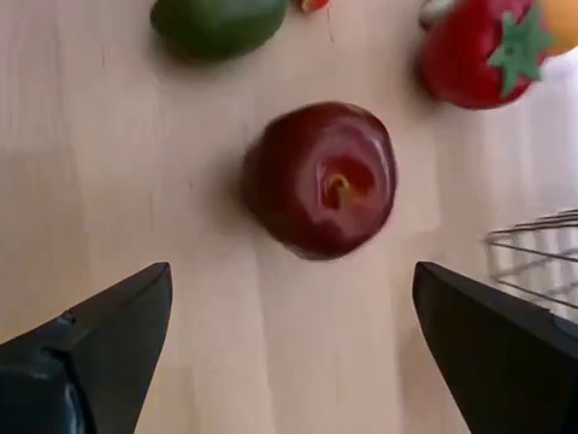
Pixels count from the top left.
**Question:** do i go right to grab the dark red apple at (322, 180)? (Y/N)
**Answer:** Y

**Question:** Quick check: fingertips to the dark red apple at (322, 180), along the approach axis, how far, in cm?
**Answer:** Still 6.7 centimeters.

